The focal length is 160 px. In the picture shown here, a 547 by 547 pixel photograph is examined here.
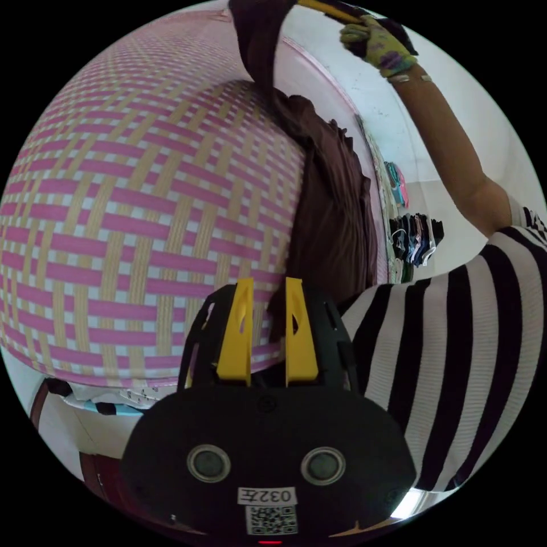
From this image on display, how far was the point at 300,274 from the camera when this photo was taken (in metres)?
0.30

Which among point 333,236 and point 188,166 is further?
point 333,236

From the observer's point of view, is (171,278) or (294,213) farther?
(294,213)

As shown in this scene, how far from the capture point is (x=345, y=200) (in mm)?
410

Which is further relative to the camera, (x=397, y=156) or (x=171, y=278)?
(x=397, y=156)

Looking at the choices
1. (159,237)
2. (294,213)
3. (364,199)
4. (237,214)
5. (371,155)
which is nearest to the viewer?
(159,237)

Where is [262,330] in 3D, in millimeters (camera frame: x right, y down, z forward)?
(-20, 81, 245)

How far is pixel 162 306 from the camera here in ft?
0.49

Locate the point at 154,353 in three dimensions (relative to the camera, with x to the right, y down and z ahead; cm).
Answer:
(-13.8, 8.4, 13.9)

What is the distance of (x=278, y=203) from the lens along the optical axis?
0.26 m

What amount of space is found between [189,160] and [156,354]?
240mm

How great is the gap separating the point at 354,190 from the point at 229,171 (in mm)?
476

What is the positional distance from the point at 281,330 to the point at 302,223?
0.20 meters

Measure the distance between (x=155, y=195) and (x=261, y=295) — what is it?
19.6 centimetres

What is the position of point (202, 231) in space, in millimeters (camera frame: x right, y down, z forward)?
(-89, -58, 178)

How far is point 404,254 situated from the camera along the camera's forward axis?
1.01 meters

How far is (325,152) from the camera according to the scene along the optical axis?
0.36m

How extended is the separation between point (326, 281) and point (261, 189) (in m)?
0.23

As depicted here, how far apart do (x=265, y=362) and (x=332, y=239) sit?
0.30 meters

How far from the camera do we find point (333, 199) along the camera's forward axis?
1.220ft

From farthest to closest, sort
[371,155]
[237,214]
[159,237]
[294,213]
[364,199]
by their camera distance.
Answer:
[371,155] → [364,199] → [294,213] → [237,214] → [159,237]

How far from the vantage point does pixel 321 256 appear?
1.111 feet

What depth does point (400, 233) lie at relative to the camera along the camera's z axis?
95.2cm
